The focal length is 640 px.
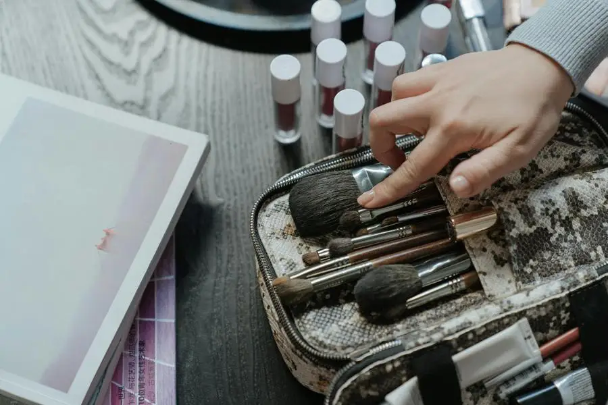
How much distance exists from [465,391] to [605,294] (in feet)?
0.36

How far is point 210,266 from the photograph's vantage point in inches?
20.7

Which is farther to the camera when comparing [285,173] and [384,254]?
[285,173]

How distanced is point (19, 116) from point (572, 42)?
43cm

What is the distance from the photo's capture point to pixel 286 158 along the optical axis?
563mm

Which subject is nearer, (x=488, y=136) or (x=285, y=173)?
(x=488, y=136)

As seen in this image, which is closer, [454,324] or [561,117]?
[454,324]

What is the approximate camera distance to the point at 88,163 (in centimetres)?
52

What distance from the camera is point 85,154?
525 mm

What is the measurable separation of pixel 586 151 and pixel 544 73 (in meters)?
0.09

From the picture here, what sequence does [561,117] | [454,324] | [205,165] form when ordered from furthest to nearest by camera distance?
[205,165] → [561,117] → [454,324]

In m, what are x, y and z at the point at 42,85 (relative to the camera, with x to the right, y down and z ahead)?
(-0.24, -0.11, 0.60)

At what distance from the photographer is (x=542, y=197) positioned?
435mm

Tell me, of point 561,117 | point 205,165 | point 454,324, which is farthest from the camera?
point 205,165

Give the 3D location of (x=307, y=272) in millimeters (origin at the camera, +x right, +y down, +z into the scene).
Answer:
(2, 48, 440)

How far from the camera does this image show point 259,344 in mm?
502

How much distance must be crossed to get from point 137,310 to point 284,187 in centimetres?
16

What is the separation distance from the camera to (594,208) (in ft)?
1.42

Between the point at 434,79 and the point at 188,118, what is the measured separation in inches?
9.6

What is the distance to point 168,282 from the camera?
0.52 metres

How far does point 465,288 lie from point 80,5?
0.46 m

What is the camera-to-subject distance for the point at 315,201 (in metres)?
0.45

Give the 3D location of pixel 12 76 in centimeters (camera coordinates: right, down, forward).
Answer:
(-26, -11, 56)
